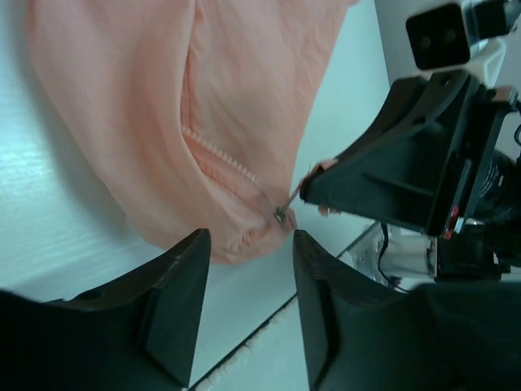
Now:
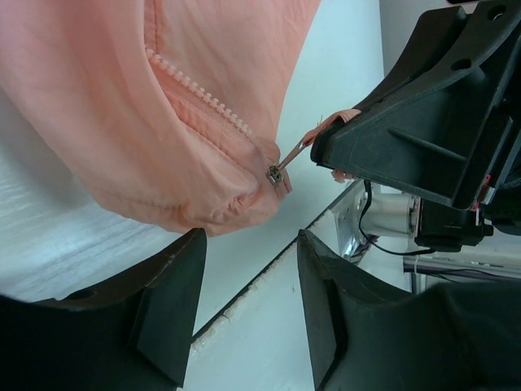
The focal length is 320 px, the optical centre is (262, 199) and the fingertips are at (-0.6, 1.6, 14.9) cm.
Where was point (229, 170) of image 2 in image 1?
[241, 210]
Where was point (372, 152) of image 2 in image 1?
[350, 192]
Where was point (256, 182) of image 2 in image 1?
[263, 220]
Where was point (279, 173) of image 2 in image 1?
[284, 212]
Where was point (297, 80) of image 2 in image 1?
[308, 135]
